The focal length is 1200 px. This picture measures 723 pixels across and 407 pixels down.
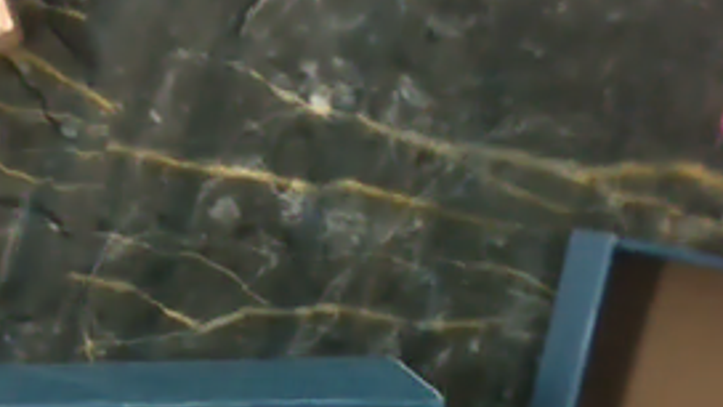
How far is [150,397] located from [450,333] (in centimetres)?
11.0

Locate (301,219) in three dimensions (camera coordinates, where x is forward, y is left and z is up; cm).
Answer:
(36.2, 1.8, -0.5)

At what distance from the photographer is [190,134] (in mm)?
356

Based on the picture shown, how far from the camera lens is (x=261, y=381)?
0.32 meters

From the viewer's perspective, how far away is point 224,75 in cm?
35.7

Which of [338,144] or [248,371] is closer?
[248,371]

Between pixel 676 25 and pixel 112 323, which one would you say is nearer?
pixel 112 323

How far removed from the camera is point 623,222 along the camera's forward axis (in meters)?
0.38

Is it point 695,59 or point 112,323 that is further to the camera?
point 695,59

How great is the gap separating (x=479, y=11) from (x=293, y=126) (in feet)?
0.21

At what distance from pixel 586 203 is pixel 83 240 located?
15.1 cm

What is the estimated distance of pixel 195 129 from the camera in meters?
0.36

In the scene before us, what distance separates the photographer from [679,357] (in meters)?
0.37

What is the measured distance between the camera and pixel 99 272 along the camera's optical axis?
1.157ft

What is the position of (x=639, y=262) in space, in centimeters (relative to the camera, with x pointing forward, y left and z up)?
(37.1, -8.0, -1.7)

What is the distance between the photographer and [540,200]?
1.223 ft

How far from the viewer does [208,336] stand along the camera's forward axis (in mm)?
359

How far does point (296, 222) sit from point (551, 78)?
0.09m

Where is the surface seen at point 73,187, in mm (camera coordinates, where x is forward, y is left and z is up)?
(351, 86, 5)

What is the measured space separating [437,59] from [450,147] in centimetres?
2.6

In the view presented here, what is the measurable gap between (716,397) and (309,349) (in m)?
0.12
